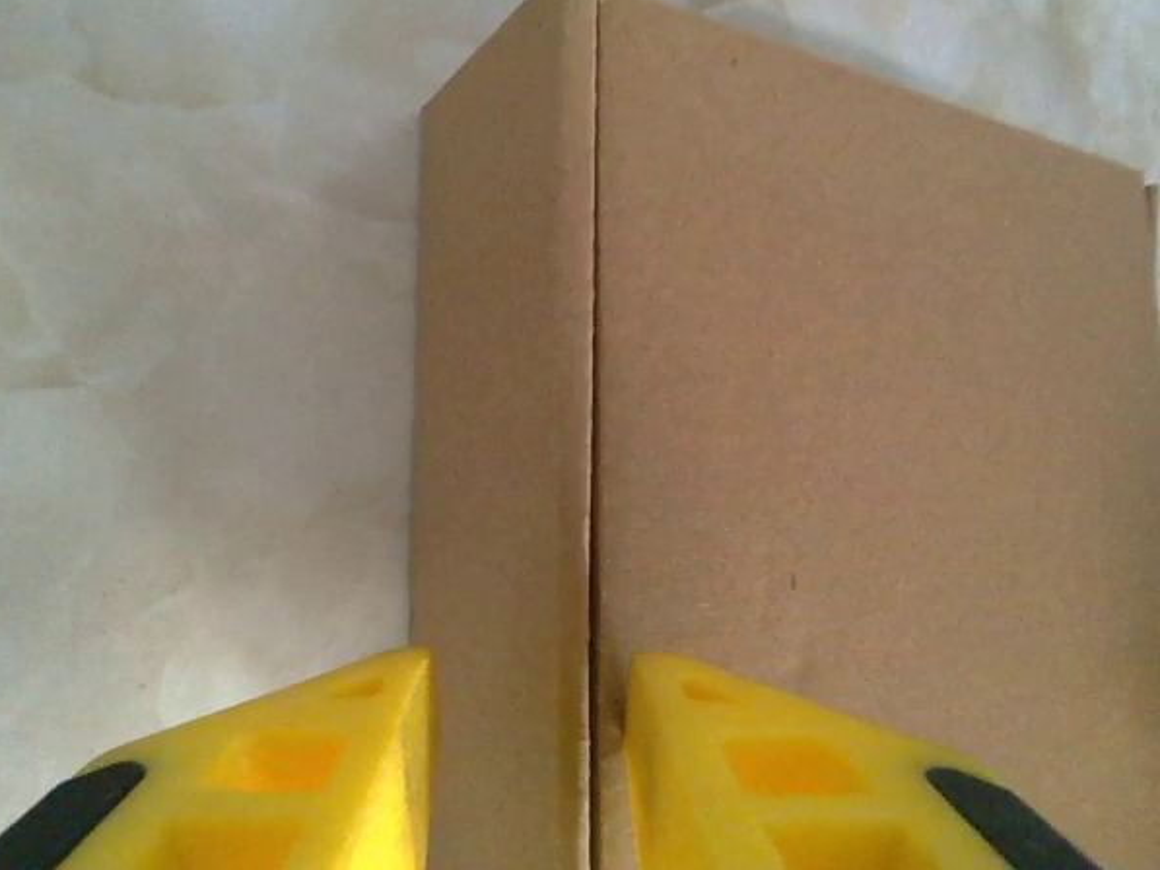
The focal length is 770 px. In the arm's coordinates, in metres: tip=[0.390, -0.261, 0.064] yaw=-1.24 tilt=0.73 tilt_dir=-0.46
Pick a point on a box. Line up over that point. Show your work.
Box: at (791, 379)
Where the gripper would land: (532, 689)
Offset right in the image ≈ 0.039 m
Offset up in the image ≈ 0.039 m
Image right, in the arm's axes = (cos(yaw), sin(yaw)) = (cos(-1.24), sin(-1.24)) = (0.325, -0.946)
Image up, in the arm's axes = (-sin(yaw), cos(yaw)) = (0.946, 0.325)
Move = offset right * image right + offset up * image up = 0.039 * (0.325, -0.946) + 0.039 * (0.946, 0.325) = (0.050, -0.024) m
Goal = tip + move = (0.390, -0.261) + (0.050, -0.024) = (0.440, -0.285) m
Length of the move = sqrt(0.050^2 + (-0.024)^2) = 0.055 m
Lined up before moving (within 0.02 m)? 0.055 >= 0.02, so no
